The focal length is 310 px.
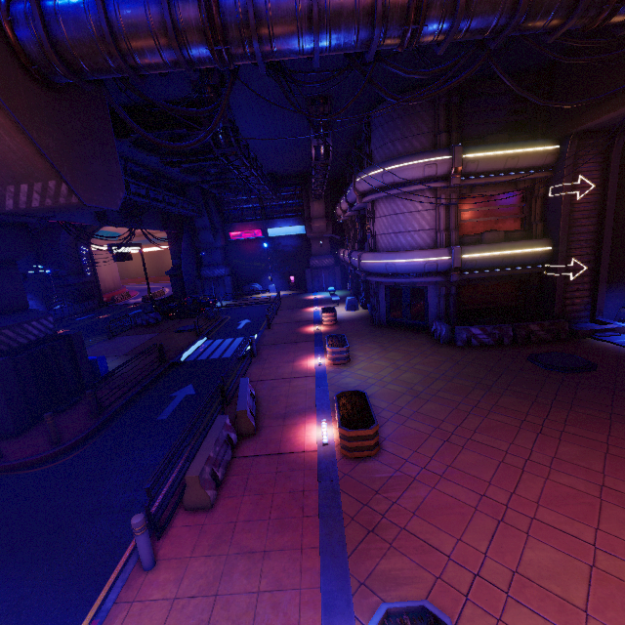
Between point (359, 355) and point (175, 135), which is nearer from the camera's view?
point (359, 355)

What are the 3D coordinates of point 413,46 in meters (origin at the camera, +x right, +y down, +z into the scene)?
(2.71, -7.14, 8.38)

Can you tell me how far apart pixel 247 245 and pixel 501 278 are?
2942 cm

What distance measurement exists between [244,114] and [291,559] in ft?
63.1

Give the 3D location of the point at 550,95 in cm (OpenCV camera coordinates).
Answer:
(1125, -1028, 1478)

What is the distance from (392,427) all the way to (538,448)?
11.9ft

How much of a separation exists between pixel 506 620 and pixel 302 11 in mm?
12449

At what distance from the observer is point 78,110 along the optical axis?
9.77m

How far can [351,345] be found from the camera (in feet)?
55.5

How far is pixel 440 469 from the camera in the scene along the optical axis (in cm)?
748

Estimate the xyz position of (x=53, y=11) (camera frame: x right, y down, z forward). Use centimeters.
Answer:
(-617, -717, 744)

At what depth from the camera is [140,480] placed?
8336 mm

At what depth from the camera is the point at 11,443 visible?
10375mm

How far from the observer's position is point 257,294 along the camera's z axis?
1527 inches

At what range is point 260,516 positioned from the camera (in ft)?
21.8

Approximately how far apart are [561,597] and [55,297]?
4536 centimetres

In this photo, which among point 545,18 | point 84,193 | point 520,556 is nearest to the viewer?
point 520,556

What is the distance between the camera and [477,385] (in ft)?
37.1

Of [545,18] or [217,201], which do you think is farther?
[217,201]

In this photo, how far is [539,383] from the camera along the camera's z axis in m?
11.0

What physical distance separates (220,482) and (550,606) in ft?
21.3

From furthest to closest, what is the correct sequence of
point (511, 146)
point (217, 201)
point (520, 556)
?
point (217, 201) → point (511, 146) → point (520, 556)

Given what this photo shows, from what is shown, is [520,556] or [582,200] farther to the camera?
[582,200]
